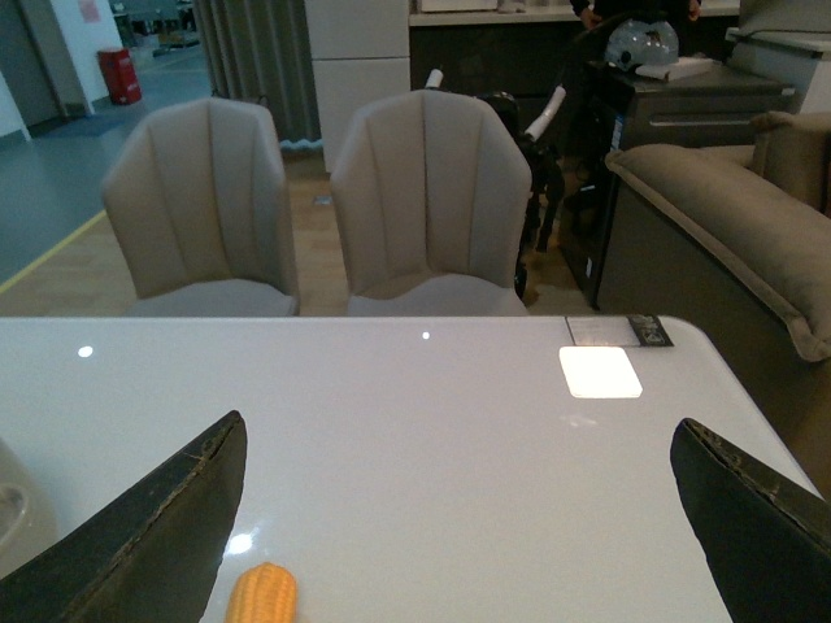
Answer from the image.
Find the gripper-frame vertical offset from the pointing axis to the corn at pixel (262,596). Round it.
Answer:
Move 0.28 metres down.
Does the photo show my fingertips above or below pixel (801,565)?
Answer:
In the photo, the fingertips are above pixel (801,565).
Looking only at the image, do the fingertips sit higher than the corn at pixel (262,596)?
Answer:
Yes.
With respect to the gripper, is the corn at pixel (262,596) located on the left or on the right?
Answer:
The corn at pixel (262,596)? left.
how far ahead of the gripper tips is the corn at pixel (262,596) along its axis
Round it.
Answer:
0.14 metres or so.
